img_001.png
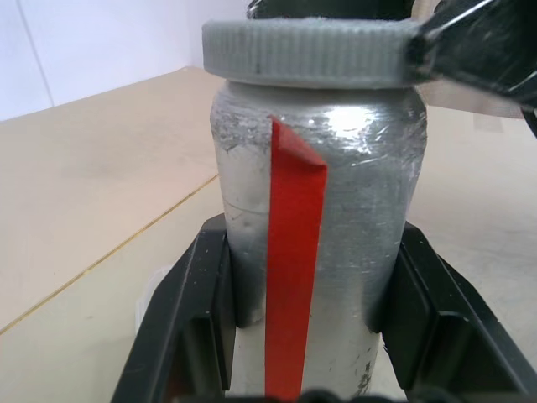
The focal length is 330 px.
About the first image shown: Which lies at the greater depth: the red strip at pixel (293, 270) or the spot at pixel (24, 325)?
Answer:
The spot at pixel (24, 325).
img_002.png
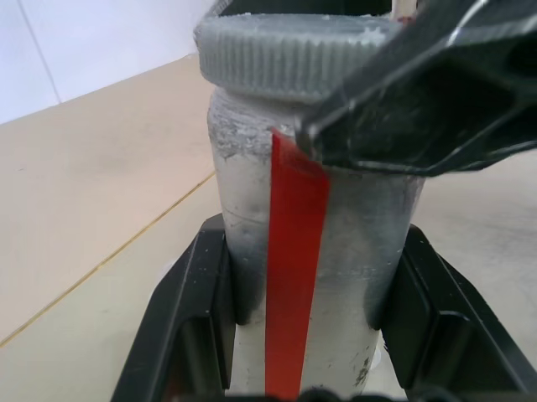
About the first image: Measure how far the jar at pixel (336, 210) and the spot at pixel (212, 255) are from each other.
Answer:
2.8 centimeters.
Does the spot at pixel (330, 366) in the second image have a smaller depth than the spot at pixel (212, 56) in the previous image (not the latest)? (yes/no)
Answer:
No.
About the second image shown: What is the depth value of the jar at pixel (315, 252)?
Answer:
6.0 centimeters.
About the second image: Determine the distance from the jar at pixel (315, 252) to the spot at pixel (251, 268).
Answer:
1.6 centimeters.
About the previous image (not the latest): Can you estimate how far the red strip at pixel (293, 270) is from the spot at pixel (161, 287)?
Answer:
2.6 centimeters.
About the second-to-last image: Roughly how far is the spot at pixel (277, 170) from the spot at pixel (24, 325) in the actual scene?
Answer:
26.1 centimeters.
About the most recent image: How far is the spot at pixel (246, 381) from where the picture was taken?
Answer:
9.3 centimeters.
